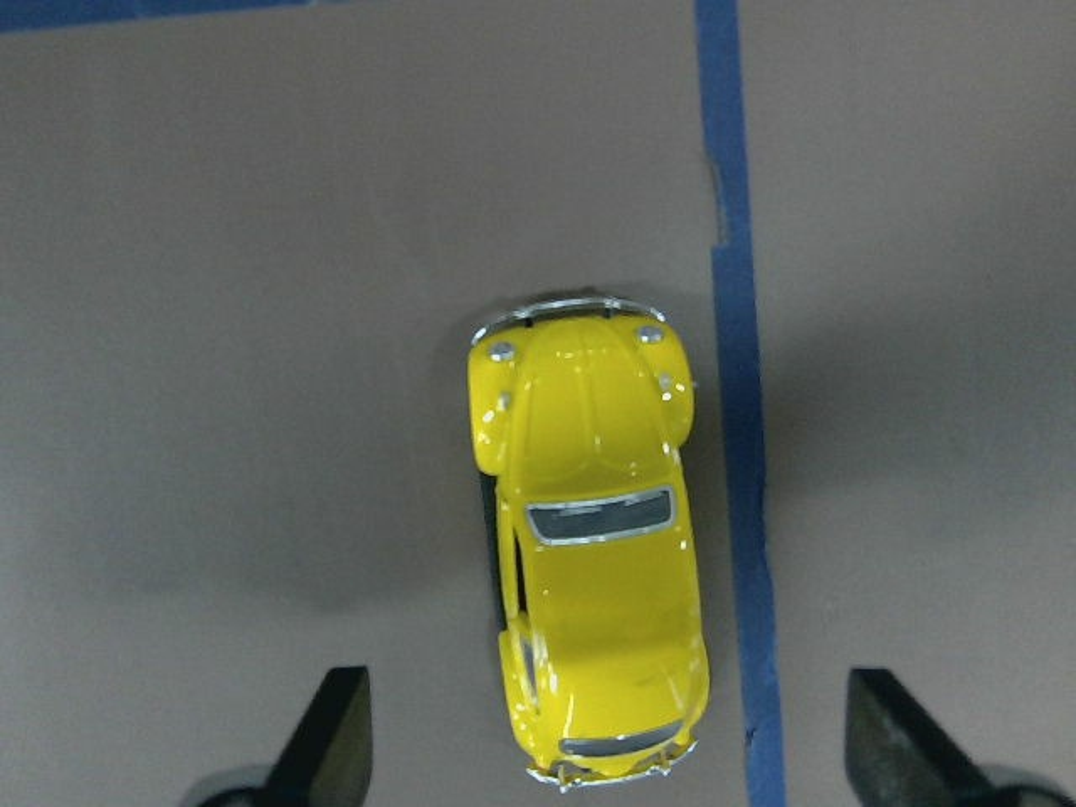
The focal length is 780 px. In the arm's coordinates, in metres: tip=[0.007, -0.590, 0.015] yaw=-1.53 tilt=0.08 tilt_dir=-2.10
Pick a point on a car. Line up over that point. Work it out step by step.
Car: at (580, 387)
Going straight down, the gripper lands at: (603, 686)
Gap right in the picture ≈ -0.004 m
Gap up in the picture ≈ 0.061 m
Picture right, in the arm's axes = (cos(yaw), sin(yaw)) = (cos(-1.53), sin(-1.53)) = (0.041, -0.999)
Picture up, in the arm's axes = (-sin(yaw), cos(yaw)) = (0.999, 0.041)
Move = gap right * picture right + gap up * picture up = -0.004 * (0.041, -0.999) + 0.061 * (0.999, 0.041) = (0.061, 0.006) m
Goal = tip + move = (0.007, -0.590) + (0.061, 0.006) = (0.068, -0.584) m
Distance to move = sqrt(0.061^2 + 0.006^2) = 0.061 m
Lined up already (within 0.02 m)? 0.061 >= 0.02, so no
